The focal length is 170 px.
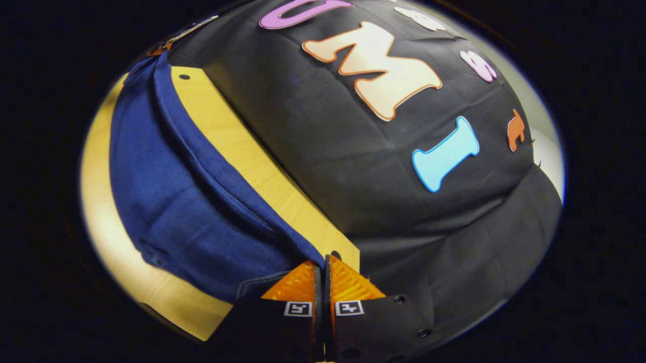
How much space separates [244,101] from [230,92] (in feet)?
0.269

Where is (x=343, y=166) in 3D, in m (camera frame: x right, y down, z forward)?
(0.052, -0.058, 0.424)

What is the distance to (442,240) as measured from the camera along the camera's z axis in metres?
0.567

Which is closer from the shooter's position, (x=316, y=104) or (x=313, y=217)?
(x=316, y=104)

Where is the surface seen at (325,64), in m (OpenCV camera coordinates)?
(0.005, -0.348, 0.300)

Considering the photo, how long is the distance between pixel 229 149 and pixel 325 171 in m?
0.252

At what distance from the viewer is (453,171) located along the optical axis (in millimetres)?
401

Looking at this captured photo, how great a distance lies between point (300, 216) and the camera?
0.410m

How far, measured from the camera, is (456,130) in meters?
0.344

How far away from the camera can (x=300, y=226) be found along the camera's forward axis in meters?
0.384

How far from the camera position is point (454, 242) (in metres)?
0.517

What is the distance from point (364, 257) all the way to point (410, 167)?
1.569ft

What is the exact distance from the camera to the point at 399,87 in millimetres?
315

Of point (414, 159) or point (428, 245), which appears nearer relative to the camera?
point (414, 159)

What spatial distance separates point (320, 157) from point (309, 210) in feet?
0.575

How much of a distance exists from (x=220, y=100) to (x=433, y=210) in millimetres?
847

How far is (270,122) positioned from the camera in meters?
0.379

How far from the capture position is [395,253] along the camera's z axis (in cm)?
60.9

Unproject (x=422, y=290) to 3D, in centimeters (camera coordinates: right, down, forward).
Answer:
(42.5, 51.7, 45.6)

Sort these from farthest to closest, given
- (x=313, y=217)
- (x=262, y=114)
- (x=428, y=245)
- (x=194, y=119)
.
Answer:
1. (x=428, y=245)
2. (x=313, y=217)
3. (x=262, y=114)
4. (x=194, y=119)

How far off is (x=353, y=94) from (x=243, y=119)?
325 millimetres

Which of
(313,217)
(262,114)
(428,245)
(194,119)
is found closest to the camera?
(194,119)

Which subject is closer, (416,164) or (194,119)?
(194,119)
